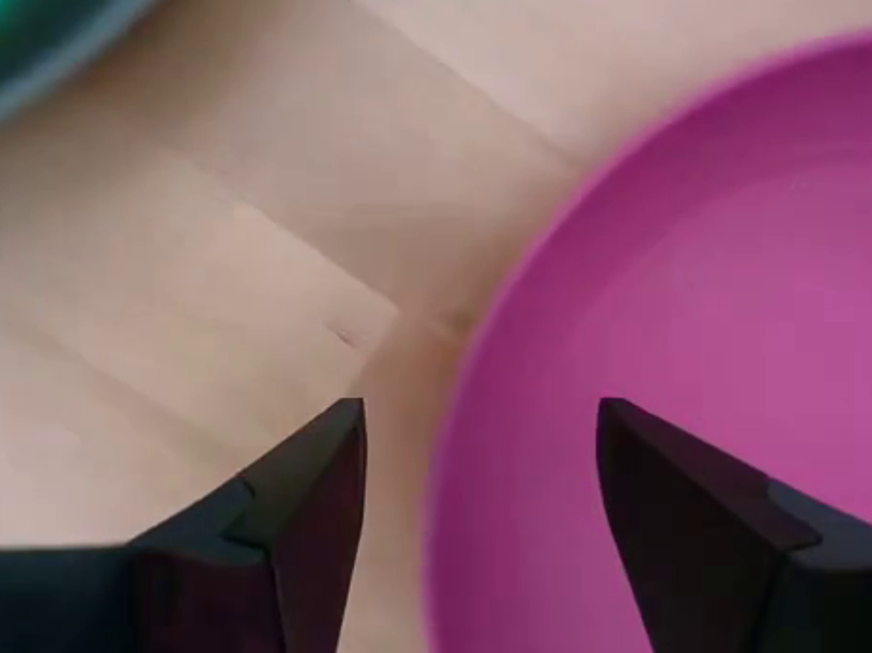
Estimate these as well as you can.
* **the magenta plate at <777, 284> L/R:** right
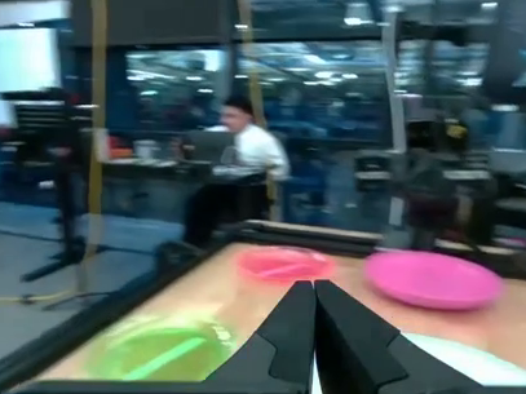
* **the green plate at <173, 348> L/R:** left
